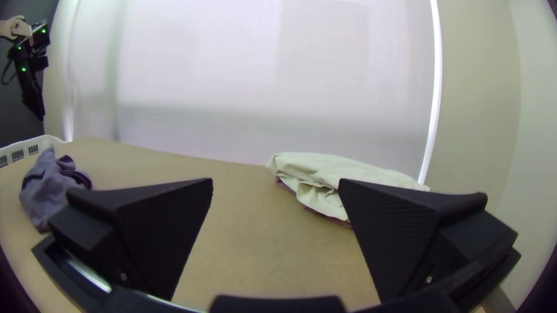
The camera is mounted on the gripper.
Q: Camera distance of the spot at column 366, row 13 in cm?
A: 55.2 centimeters
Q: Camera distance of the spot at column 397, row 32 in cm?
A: 55.6 centimeters
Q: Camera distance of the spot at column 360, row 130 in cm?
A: 62.5 centimeters
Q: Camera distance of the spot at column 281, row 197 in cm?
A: 40.0 centimeters
